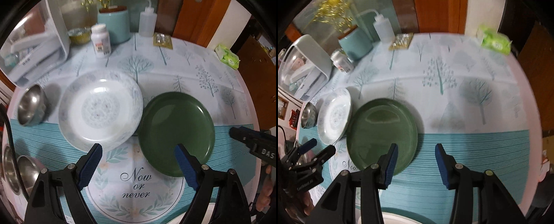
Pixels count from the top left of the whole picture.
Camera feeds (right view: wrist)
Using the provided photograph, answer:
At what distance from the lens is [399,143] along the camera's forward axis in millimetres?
207

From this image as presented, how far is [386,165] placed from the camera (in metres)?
0.08

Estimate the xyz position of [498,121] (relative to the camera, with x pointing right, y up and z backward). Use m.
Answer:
(0.190, -0.006, -0.192)

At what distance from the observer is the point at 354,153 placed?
211 mm

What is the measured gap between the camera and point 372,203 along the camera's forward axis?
3.9 cm

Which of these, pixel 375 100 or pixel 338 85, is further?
pixel 338 85

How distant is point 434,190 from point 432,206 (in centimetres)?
4.3

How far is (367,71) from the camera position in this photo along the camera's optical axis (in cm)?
29.7

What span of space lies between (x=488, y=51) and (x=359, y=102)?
0.46 meters

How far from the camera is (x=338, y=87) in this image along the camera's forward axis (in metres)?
0.30

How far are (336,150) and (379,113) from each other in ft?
0.60

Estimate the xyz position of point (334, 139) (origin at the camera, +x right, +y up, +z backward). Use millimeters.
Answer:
(-233, -60, -232)

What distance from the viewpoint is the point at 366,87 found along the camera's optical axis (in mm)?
275

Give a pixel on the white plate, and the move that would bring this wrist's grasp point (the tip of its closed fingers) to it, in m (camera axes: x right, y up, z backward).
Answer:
(334, 116), offset (-0.268, 0.044, -0.139)

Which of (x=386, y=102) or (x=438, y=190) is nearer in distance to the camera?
(x=438, y=190)

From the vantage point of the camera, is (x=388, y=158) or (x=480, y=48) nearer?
(x=388, y=158)

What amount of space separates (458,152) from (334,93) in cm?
39.4

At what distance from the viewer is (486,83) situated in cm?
22.2
